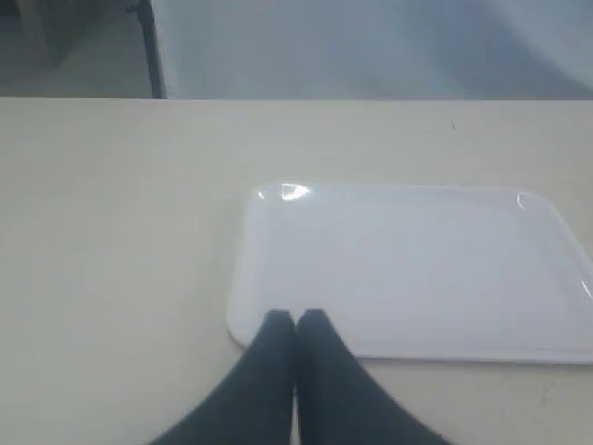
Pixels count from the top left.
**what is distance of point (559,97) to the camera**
804 mm

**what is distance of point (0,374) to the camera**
337 mm

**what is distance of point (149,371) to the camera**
339 mm

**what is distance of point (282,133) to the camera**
599 mm

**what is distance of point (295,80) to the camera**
806 mm

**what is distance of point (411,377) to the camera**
335 mm

